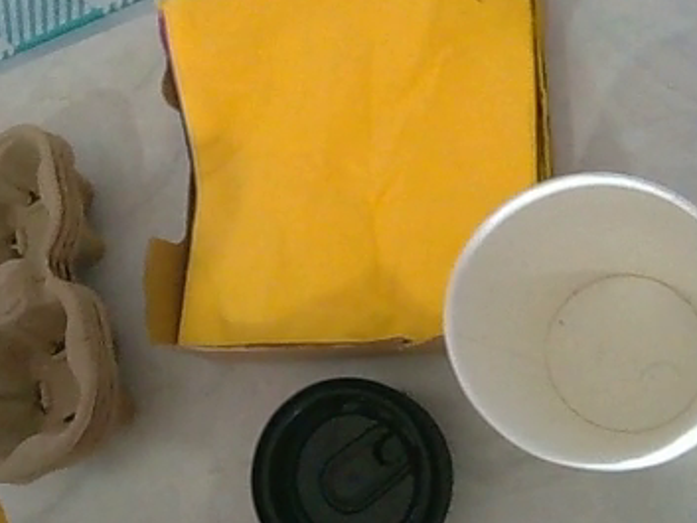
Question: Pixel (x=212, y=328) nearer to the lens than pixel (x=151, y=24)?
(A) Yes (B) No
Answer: A

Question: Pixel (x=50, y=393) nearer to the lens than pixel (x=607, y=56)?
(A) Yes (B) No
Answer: B

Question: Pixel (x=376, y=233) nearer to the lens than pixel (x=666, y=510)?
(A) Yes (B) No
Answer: B

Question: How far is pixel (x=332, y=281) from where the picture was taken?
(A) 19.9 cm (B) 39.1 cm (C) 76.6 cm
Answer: B

